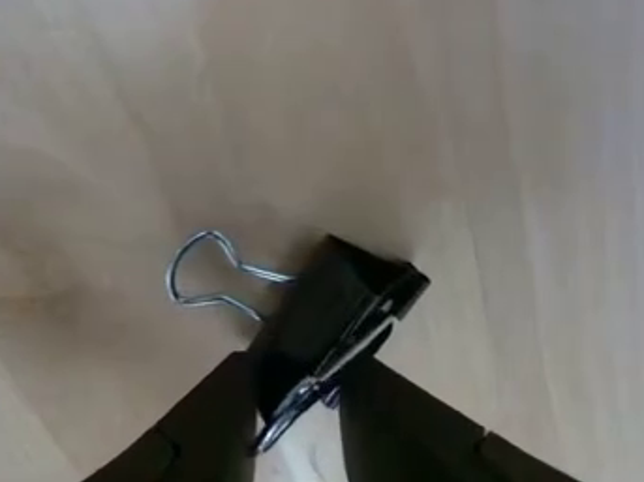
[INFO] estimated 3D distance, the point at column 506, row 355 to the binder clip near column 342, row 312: 4.2 cm
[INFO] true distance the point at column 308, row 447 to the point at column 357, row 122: 7.1 cm
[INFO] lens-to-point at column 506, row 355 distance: 12.7 cm
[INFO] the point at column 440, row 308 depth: 12.0 cm
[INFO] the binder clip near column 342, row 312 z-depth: 10.4 cm
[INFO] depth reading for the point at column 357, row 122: 10.2 cm
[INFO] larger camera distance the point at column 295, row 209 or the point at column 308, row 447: the point at column 308, row 447
